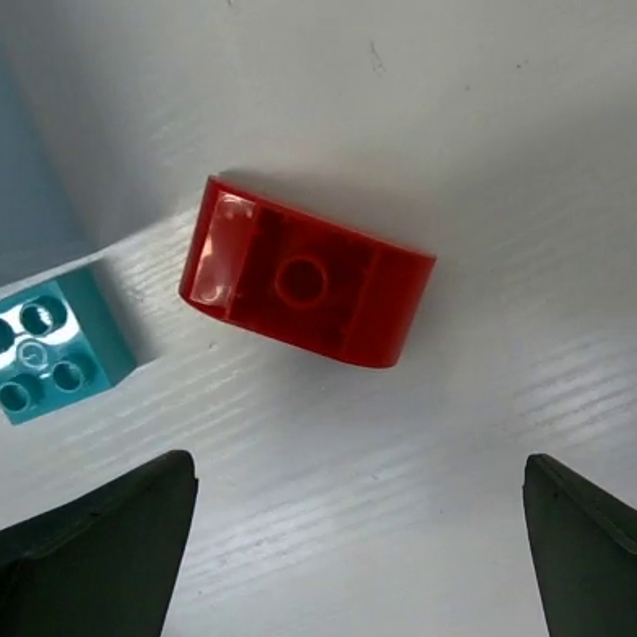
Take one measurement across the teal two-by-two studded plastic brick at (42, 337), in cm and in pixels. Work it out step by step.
Actual size ~ 3.1 cm
Edges: (22, 291), (70, 403)
Apparent size = sqrt((70 - 22)**2 + (403 - 291)**2) = 122 px
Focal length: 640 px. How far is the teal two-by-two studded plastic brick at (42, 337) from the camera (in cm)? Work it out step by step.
Depth = focal length * actual size / apparent size = 640 * 3.1 / 122 = 16.3 cm
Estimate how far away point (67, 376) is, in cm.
16.7
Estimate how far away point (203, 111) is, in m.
0.164
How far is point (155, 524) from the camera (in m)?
0.125
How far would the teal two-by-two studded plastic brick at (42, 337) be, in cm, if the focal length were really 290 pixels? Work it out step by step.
Depth = focal length * actual size / apparent size = 290 * 3.1 / 122 = 7.4 cm
